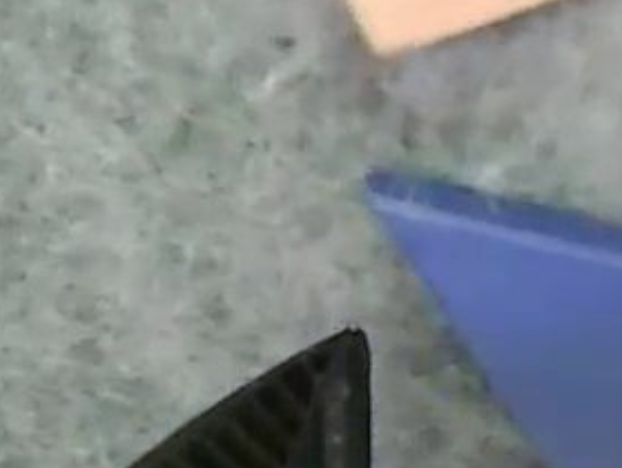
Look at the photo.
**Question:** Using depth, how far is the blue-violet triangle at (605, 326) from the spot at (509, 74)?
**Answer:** Around 3.1 cm.

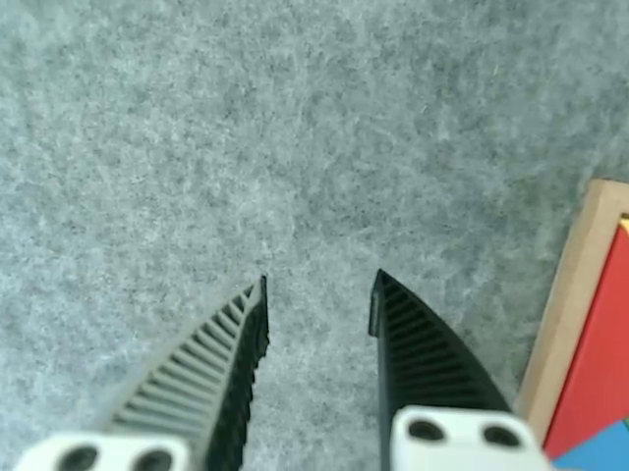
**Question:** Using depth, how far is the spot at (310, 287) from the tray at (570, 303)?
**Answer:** Around 8.5 cm.

